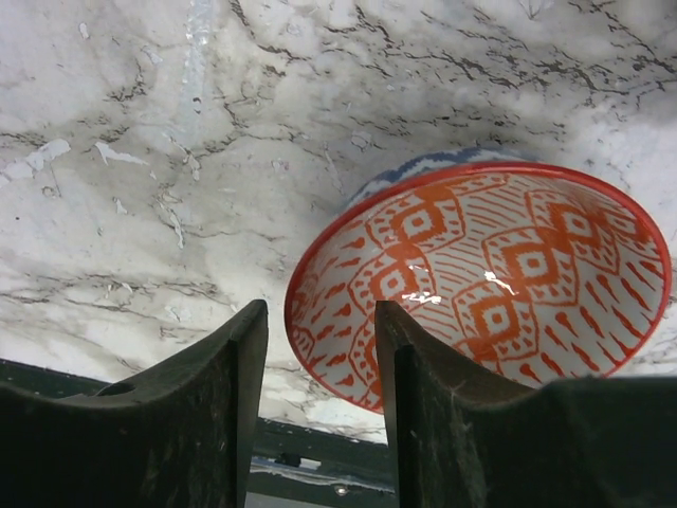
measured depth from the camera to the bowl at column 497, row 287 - 17.8 cm.
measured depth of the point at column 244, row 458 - 11.3 cm.
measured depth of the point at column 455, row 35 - 13.1 cm.
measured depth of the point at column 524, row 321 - 17.4 cm.
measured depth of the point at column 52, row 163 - 16.8 cm.
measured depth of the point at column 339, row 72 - 14.0 cm.
